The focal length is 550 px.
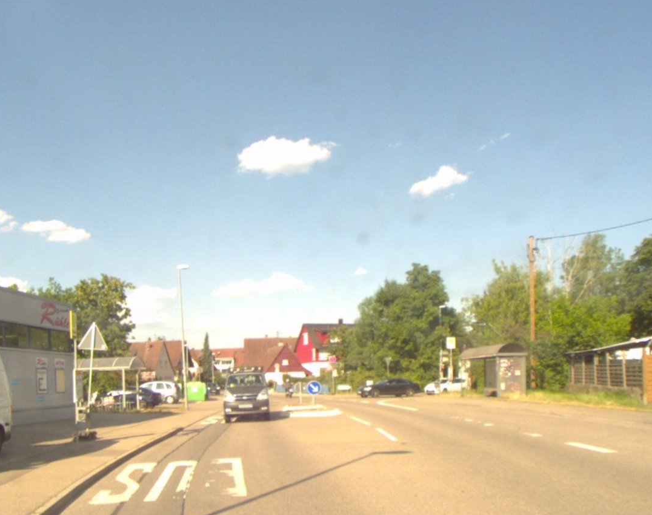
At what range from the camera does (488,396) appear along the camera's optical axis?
26974mm

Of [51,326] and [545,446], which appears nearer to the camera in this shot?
[545,446]

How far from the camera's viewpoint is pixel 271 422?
1929cm

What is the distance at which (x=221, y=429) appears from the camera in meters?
18.6

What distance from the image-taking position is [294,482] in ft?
26.5

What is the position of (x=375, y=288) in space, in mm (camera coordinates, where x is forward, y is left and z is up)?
(57630, -4470, -3466)

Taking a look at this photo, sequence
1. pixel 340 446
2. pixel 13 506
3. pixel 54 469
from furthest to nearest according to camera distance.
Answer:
pixel 340 446 > pixel 54 469 > pixel 13 506

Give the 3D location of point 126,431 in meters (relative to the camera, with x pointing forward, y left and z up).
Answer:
(17.07, 6.76, -5.75)

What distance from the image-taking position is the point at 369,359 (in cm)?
5827

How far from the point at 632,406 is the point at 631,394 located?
3.47 metres

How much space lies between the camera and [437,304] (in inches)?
2112

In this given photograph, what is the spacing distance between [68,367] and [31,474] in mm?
12838

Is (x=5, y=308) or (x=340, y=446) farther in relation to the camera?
(x=5, y=308)

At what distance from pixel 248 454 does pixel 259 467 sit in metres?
2.32

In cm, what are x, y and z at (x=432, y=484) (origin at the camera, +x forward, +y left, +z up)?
(772, -152, -325)

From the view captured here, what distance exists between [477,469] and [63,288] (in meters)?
51.4

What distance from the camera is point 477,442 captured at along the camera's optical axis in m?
12.2

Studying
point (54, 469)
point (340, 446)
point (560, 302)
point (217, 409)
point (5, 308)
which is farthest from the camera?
point (560, 302)

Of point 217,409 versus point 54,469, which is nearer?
point 54,469

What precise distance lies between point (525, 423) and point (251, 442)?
7715 millimetres

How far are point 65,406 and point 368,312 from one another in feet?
124

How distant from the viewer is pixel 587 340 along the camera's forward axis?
31.1 m

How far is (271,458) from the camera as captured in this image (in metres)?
10.5
